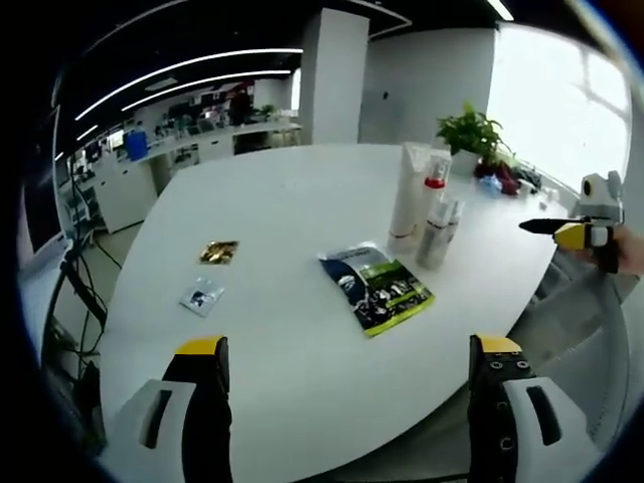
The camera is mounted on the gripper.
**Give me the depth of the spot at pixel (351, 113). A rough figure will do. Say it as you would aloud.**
two hundred fifty-one centimetres

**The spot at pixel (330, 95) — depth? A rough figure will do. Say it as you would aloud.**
two hundred twenty-one centimetres

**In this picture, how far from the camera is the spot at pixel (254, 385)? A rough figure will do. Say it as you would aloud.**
seventeen centimetres

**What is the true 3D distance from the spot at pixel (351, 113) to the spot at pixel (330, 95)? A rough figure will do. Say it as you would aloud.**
forty-two centimetres

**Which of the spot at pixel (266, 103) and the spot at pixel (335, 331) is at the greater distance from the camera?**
the spot at pixel (266, 103)

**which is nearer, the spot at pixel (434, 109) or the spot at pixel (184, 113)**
the spot at pixel (434, 109)

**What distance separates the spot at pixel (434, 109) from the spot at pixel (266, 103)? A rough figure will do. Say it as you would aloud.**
four hundred twelve centimetres

